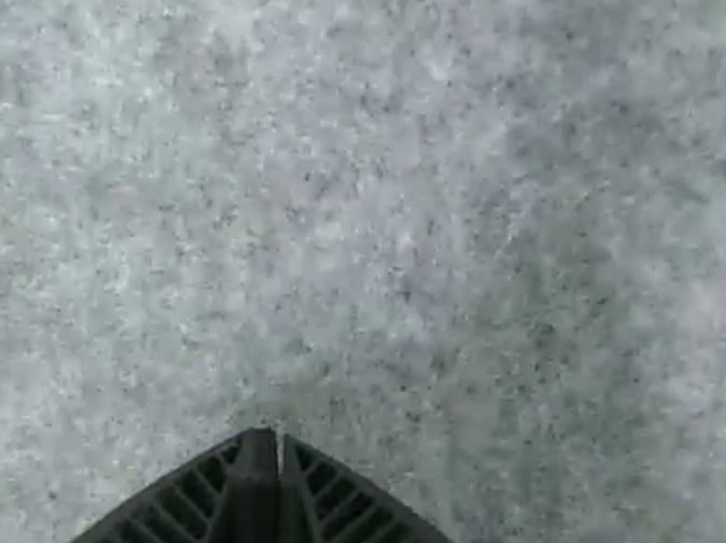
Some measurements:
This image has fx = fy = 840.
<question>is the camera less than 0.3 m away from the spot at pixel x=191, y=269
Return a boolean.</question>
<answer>True</answer>
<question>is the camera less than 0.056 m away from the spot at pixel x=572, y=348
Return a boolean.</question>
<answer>False</answer>
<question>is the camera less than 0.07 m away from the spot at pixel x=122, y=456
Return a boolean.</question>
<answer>False</answer>
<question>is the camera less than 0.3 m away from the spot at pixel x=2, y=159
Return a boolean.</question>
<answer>True</answer>
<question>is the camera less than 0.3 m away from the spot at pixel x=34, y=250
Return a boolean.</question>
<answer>True</answer>
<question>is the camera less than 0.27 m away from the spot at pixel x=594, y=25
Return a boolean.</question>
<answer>True</answer>
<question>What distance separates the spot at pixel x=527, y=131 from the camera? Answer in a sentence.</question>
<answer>Its depth is about 0.144 m.</answer>
